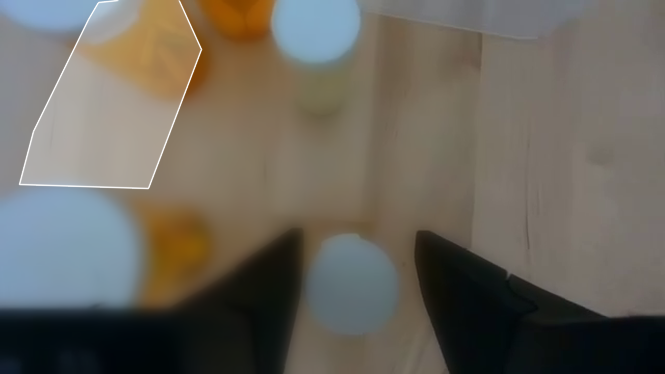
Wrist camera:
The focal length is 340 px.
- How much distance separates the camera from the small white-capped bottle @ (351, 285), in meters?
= 0.088
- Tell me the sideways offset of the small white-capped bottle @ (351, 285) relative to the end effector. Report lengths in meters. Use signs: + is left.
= 0.006
